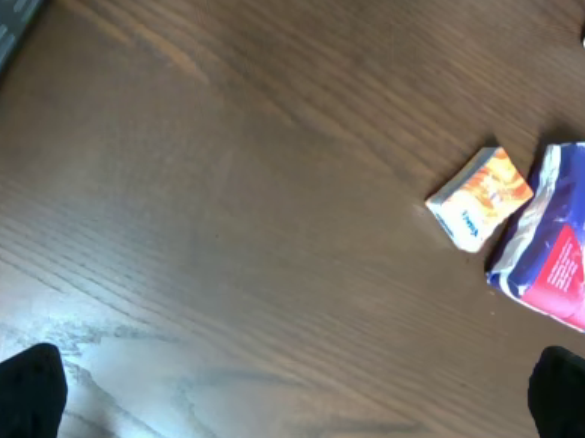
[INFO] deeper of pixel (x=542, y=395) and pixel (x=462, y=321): Pixel (x=462, y=321)
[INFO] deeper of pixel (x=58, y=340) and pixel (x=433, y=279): Pixel (x=433, y=279)
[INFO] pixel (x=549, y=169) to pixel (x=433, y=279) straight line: 5 inches
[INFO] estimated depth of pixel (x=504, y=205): 15 inches
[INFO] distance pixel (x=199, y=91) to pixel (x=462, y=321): 11 inches
